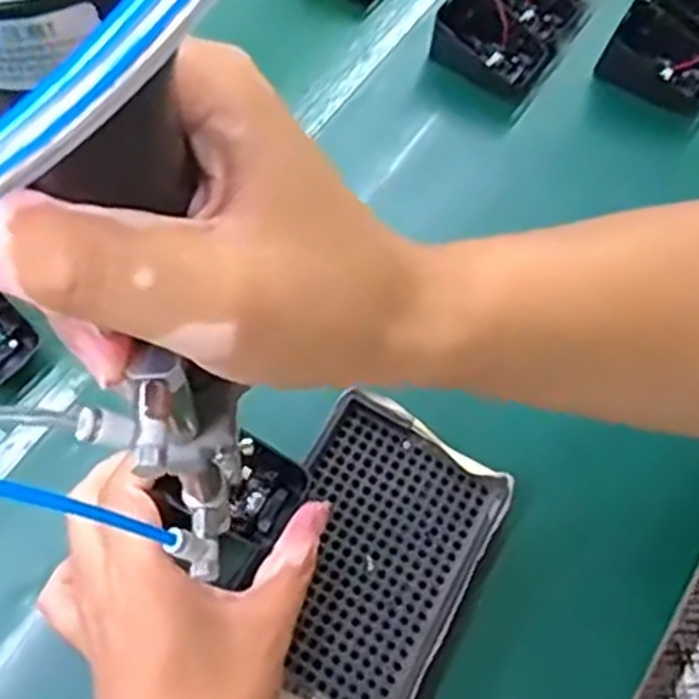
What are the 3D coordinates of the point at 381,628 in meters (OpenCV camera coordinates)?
(0.014, 0.126, 0.398)

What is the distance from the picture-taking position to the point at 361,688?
386 millimetres

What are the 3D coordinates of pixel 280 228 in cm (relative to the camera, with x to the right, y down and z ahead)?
(-1.6, -2.8, 19.5)

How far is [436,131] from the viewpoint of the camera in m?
0.522

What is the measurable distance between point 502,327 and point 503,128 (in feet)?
1.080

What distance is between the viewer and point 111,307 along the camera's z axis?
171 millimetres

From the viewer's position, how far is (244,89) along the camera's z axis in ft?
0.649

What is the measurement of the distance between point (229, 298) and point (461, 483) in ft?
0.872

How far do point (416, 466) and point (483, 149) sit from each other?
21.4 cm

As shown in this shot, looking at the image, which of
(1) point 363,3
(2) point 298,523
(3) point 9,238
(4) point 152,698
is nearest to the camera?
(3) point 9,238

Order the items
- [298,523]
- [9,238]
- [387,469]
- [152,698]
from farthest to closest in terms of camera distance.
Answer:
[387,469]
[298,523]
[152,698]
[9,238]

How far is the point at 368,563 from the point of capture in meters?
0.409

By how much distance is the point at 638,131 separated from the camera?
56.1 centimetres

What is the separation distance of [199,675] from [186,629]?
0.017 m

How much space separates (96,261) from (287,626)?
0.236 metres

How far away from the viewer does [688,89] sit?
21.18 inches

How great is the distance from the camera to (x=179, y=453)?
0.244 meters

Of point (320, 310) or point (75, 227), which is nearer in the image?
point (75, 227)

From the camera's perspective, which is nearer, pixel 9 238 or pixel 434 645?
pixel 9 238

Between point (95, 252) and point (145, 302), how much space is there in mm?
15

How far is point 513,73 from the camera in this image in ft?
1.766

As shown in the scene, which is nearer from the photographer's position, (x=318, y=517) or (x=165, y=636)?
(x=165, y=636)

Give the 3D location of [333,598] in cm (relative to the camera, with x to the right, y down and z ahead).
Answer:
(-0.8, 11.4, 40.1)
